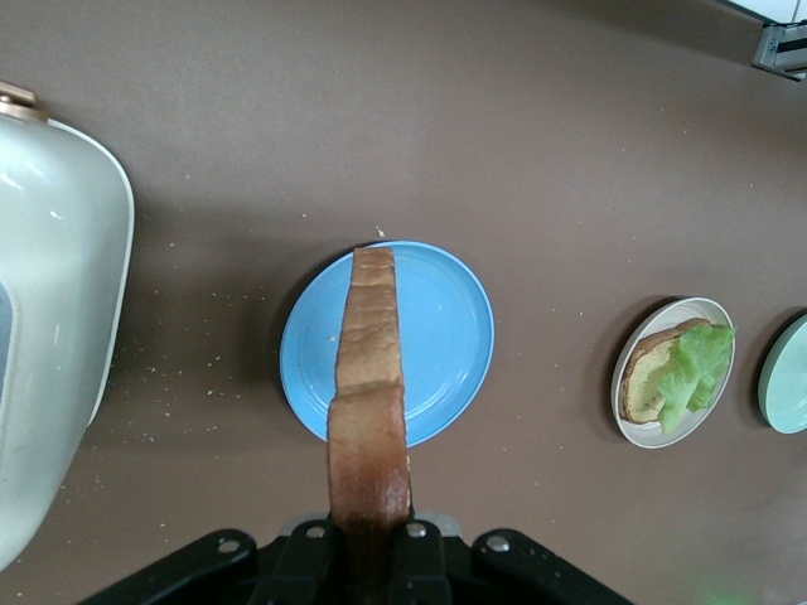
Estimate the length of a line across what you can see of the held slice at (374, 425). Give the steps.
True span ≈ 2.0 cm
Opposite edges: (327, 429), (405, 423)
Span in the image = sqrt((405 - 327)^2 + (429 - 423)^2) = 78 px
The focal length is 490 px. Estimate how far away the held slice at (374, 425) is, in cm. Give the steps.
Depth = focal length * true span / span in the image = 490 * 2.0 / 78 = 12.6 cm
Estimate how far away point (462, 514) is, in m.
0.55
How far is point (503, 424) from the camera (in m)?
0.54
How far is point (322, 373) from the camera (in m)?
0.43
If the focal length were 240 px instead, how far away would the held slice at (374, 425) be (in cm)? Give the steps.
Depth = focal length * true span / span in the image = 240 * 2.0 / 78 = 6.2 cm
